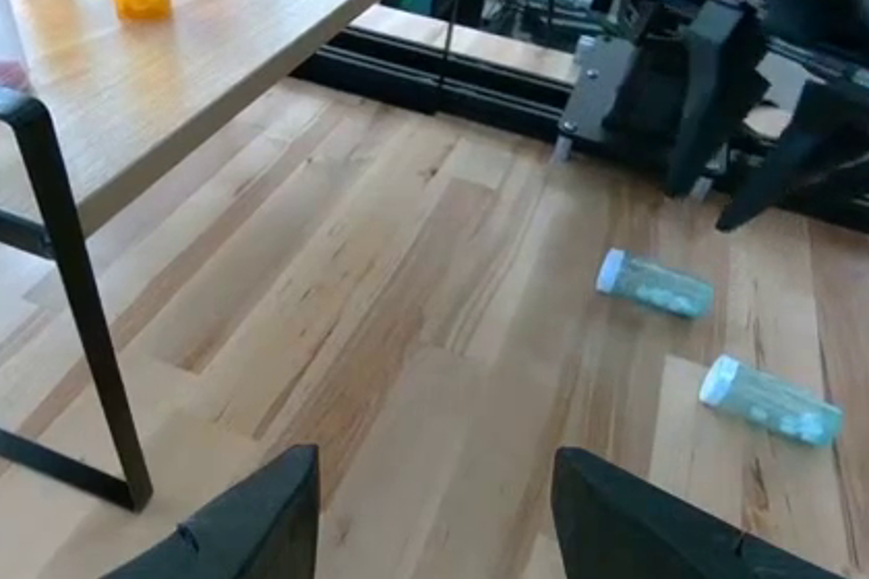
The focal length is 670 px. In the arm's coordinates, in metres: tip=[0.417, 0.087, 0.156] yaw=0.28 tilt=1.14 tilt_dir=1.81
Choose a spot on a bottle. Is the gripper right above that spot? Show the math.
Bottle: pixel (638, 278)
Where the gripper would land: below the image
Error right in the image ≈ 0.152 m
Error up in the image ≈ 0.258 m
Image right, in the arm's axes = (cos(yaw), sin(yaw)) = (cos(0.28), sin(0.28)) = (0.961, 0.276)
Image up, in the arm's axes = (-sin(yaw), cos(yaw)) = (-0.276, 0.961)
Move = error right * image right + error up * image up = 0.152 * (0.961, 0.276) + 0.258 * (-0.276, 0.961) = (0.075, 0.290) m
Goal = tip + move = (0.417, 0.087) + (0.075, 0.290) = (0.492, 0.377) m
Length of the move = sqrt(0.075^2 + 0.290^2) = 0.300 m
Lined up (within 0.02 m)? 0.300 >= 0.02, so no
